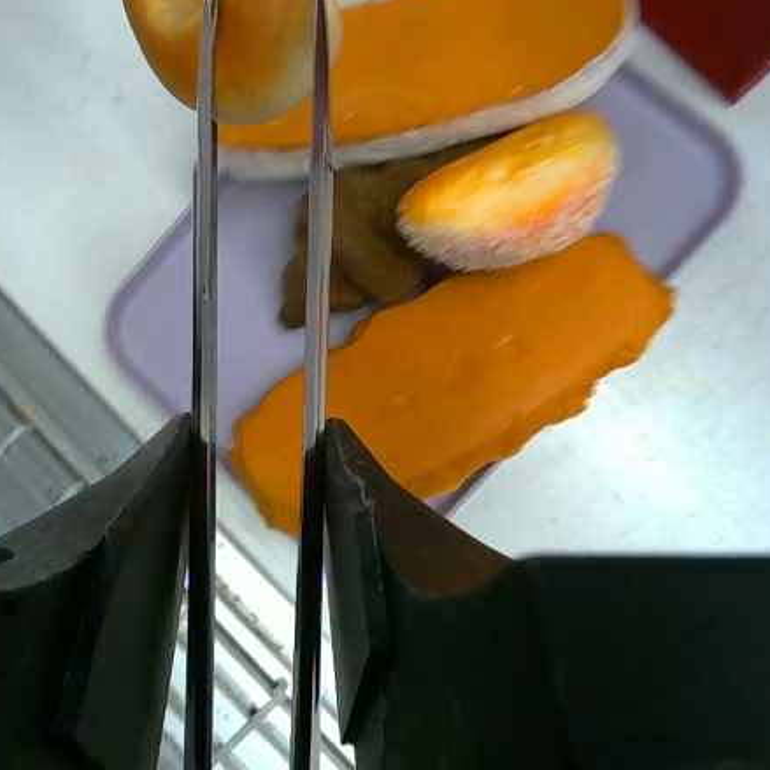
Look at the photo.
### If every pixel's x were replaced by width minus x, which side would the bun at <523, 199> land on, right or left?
Left

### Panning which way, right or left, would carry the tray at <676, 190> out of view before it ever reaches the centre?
Left

